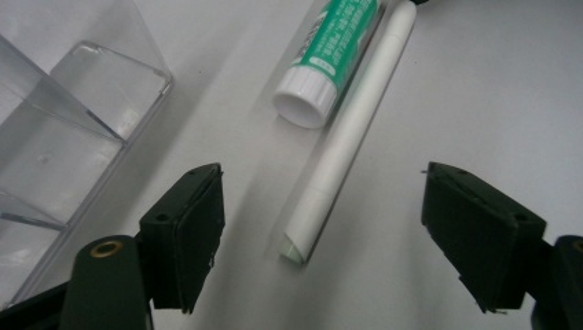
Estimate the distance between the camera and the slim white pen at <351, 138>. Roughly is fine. approx. 132 millimetres
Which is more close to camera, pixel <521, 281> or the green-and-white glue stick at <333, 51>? pixel <521, 281>
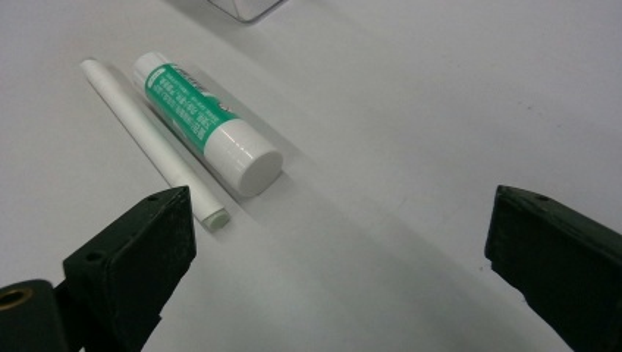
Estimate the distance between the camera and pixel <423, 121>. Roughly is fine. approx. 160 millimetres
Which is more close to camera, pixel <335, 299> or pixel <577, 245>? pixel <577, 245>
